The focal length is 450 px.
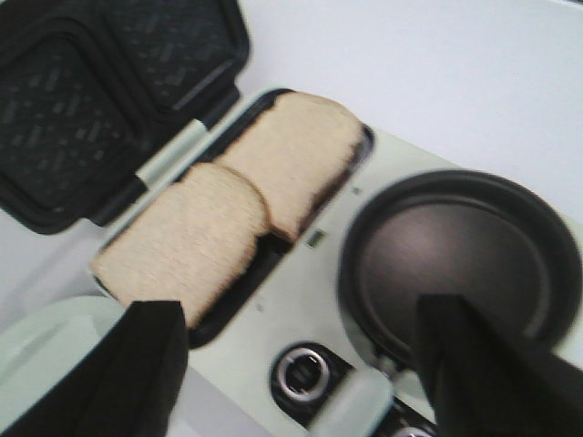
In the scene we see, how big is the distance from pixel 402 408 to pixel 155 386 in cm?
24.5

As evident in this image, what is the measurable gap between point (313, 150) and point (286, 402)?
19.8cm

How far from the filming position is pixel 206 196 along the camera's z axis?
362 millimetres

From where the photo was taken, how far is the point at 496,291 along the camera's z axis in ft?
1.06

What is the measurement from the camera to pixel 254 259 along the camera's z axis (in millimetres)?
359

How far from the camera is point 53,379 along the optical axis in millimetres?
386

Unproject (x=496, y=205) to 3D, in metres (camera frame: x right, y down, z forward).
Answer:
(0.159, -0.002, 0.345)

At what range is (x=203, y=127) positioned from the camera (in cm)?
42.8

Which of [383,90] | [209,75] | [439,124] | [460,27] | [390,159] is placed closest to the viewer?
[390,159]

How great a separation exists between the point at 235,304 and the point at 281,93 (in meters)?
0.21

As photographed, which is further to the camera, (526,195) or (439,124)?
(439,124)

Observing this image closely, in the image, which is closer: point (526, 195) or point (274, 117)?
point (526, 195)

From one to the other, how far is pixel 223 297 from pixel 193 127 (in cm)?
16.6

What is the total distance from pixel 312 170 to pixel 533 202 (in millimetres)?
166

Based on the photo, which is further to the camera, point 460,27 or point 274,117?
point 460,27

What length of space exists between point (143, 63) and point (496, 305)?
1.060ft

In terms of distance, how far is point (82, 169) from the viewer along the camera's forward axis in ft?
1.18

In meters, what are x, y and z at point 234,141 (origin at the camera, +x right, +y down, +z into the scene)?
(-0.051, -0.062, 0.420)

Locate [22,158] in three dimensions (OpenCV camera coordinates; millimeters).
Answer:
(-188, -35, 319)

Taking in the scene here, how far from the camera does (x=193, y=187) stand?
1.207 feet

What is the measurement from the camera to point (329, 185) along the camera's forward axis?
36.9 centimetres

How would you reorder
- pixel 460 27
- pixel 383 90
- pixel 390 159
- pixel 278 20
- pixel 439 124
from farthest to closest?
pixel 278 20, pixel 460 27, pixel 383 90, pixel 439 124, pixel 390 159

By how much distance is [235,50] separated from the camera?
42.5 centimetres
